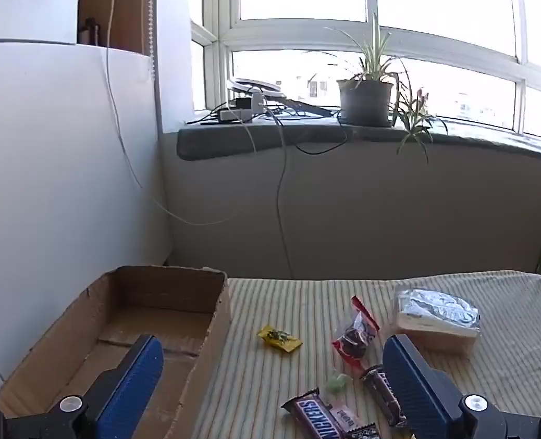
Tell me the distance from the viewpoint to the spot at pixel [17, 197]. Answer in a sentence.
Seen from the camera, the spot at pixel [17, 197] lies at a depth of 0.306 m.
does the spot at pixel [322, 374] sit closer to the lens than the spot at pixel [199, 299] does
Yes or no?
yes
Tell me the distance from the viewpoint to the spot at pixel [56, 57]. Answer in a sentence.
From the viewpoint of this photo, the spot at pixel [56, 57] is 0.346 m away.
camera to the spot at pixel [530, 340] distance pls
Answer in a sentence.
The scene depth at the spot at pixel [530, 340] is 0.292 m.
Depth estimate for the spot at pixel [96, 164], please. Answer in a sentence.
Measured from the camera, the spot at pixel [96, 164] is 0.489 m away.
